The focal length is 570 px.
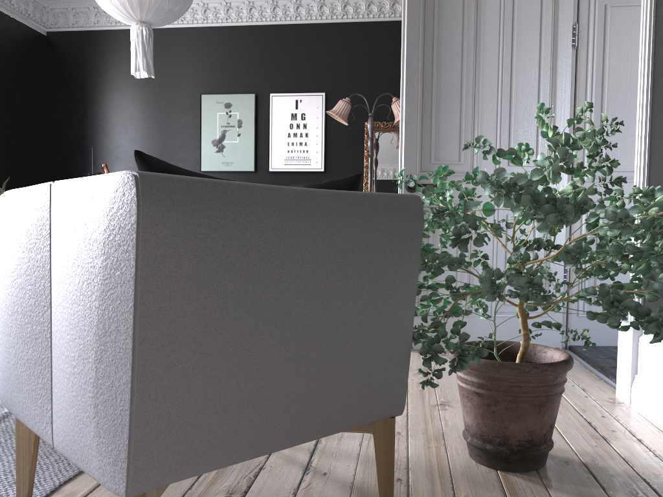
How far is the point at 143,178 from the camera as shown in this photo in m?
0.91

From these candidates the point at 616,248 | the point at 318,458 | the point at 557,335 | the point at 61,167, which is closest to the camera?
the point at 616,248

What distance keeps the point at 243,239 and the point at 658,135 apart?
199 cm

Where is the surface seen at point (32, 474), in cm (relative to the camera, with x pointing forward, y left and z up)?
(148, 77, -55)

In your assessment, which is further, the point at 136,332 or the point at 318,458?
the point at 318,458

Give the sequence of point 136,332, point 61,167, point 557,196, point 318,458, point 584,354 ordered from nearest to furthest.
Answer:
1. point 136,332
2. point 557,196
3. point 318,458
4. point 584,354
5. point 61,167

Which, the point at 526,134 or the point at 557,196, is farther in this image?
the point at 526,134

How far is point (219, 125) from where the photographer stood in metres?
7.94

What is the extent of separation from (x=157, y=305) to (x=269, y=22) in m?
7.64

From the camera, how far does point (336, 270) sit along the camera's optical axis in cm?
116

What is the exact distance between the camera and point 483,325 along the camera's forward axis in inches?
139

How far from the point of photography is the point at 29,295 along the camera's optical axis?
122 centimetres

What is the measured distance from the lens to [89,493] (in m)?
1.55

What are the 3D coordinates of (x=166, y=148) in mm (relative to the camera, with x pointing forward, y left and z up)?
(8103, 2335, 1574)

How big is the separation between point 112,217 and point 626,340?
224 cm

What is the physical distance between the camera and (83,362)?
3.31ft

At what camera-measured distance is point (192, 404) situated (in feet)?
3.26

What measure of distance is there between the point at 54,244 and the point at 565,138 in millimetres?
1069

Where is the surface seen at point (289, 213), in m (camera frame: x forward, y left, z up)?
(1.09, 0.08, 0.09)

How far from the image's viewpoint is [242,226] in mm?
1013

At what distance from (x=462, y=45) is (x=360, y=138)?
14.2 feet

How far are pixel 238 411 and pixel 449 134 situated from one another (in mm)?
2756

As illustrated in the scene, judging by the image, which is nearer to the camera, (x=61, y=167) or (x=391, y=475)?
(x=391, y=475)
